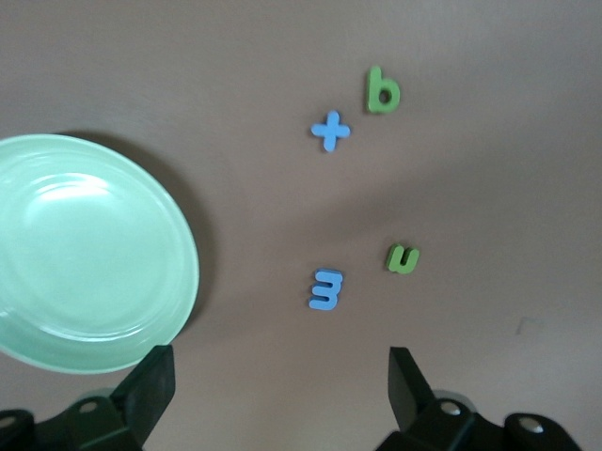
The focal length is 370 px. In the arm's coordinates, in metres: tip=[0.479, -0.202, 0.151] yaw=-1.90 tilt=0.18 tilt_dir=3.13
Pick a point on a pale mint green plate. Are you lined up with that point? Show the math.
Pale mint green plate: pixel (99, 258)
Going straight down, the gripper lands at: (281, 255)
Offset right in the image ~ -0.153 m
Offset up in the image ~ 0.005 m
Image right, in the arm's axes = (cos(yaw), sin(yaw)) = (cos(-1.90), sin(-1.90)) = (-0.323, -0.946)
Image up, in the arm's axes = (-sin(yaw), cos(yaw)) = (0.946, -0.323)
Move = offset right * image right + offset up * image up = -0.153 * (-0.323, -0.946) + 0.005 * (0.946, -0.323) = (0.054, 0.143) m
Goal = tip + move = (0.479, -0.202) + (0.054, 0.143) = (0.533, -0.059) m
Length of the move = sqrt(0.054**2 + 0.143**2) = 0.153 m
Lined up (within 0.02 m)? 0.153 >= 0.02, so no
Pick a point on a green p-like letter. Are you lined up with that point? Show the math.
Green p-like letter: pixel (383, 96)
Going straight down, the gripper lands at: (281, 255)
Offset right in the image ~ 0.084 m
Offset up in the image ~ 0.128 m
Image right, in the arm's axes = (cos(yaw), sin(yaw)) = (cos(-1.90), sin(-1.90)) = (-0.323, -0.946)
Image up, in the arm's axes = (-sin(yaw), cos(yaw)) = (0.946, -0.323)
Move = offset right * image right + offset up * image up = 0.084 * (-0.323, -0.946) + 0.128 * (0.946, -0.323) = (0.094, -0.121) m
Goal = tip + move = (0.479, -0.202) + (0.094, -0.121) = (0.573, -0.323) m
Length of the move = sqrt(0.094**2 + (-0.121)**2) = 0.153 m
Lined up (within 0.02 m)? 0.153 >= 0.02, so no
